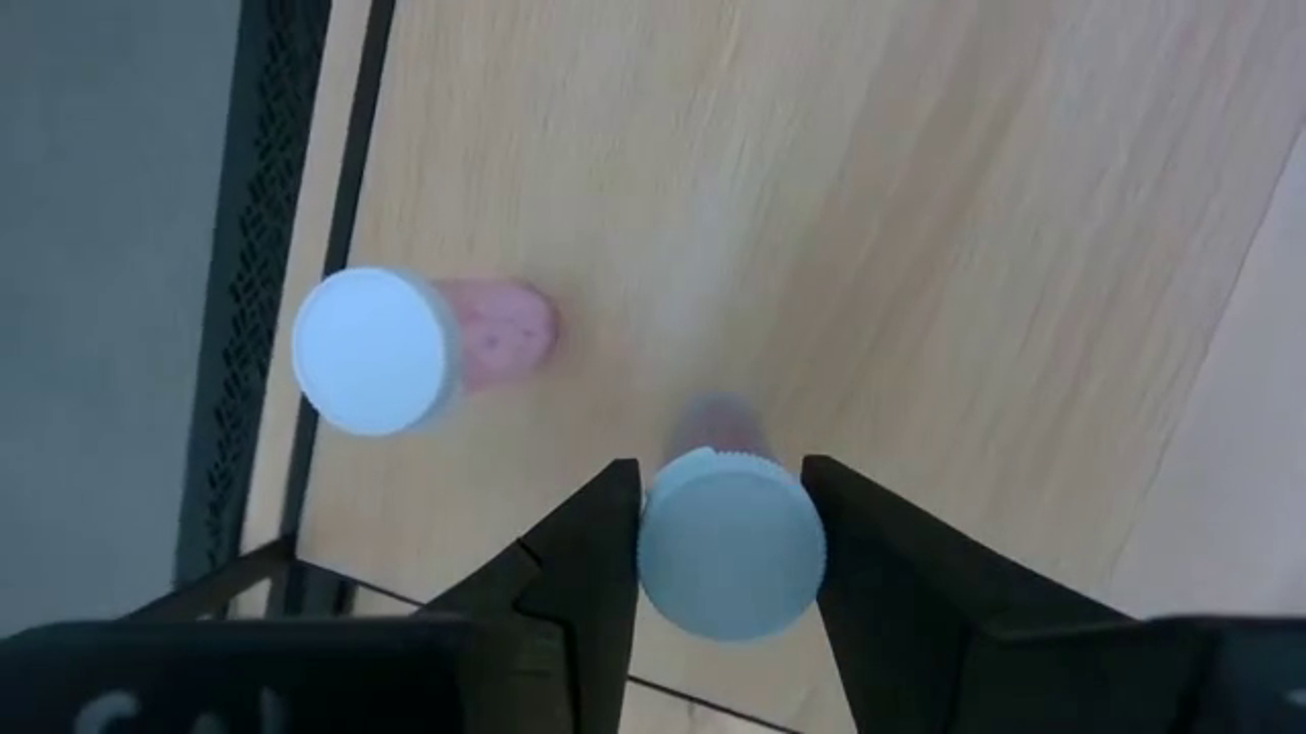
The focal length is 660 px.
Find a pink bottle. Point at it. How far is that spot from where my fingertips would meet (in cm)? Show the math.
Where the fingertips would meet: pixel (720, 489), depth ≈ 11.0 cm
Pink bottle: pixel (411, 339), depth ≈ 9.8 cm
Ahead = object depth − fingertip depth = 9.8 − 11.0 = -1.2 cm
Right of the fingertips ≈ -4.7 cm
Down from the fingertips ≈ -2.4 cm
Total distance = √(ahead² + right² + down²) = √((-1.2)² + (-4.7)² + (-2.4)²) = 5.4 cm
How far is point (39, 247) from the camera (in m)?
1.136
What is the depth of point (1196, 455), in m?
0.182
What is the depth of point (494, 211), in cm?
15.7
